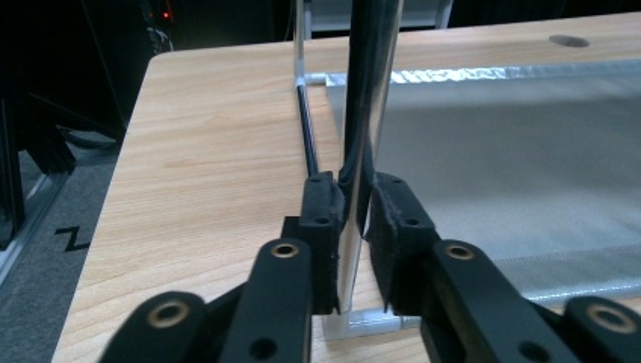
Question: From the camera, how far is the spot at (457, 18)? Roughly is fine. Write numbers in words.
Answer: two hundred two centimetres

Question: The spot at (41, 192) closer than 200 centimetres to the lens?
Answer: yes

Question: Camera distance of the spot at (466, 144)? Roughly is fine. Write numbers in words.
Answer: twenty-seven centimetres

Question: What's the length of the vector from the spot at (280, 251) to the spot at (126, 266)? Roughly is fine. Write numbers in words.
Answer: fifteen centimetres

Question: Estimate, in the real 3D scene, the distance from the spot at (15, 266) to the spot at (41, 192). Roughly is fine. Write numbers in words.
Answer: twenty-nine centimetres

Question: Depth-wise, the spot at (292, 282) or the spot at (15, 266): which comes first?
Answer: the spot at (292, 282)

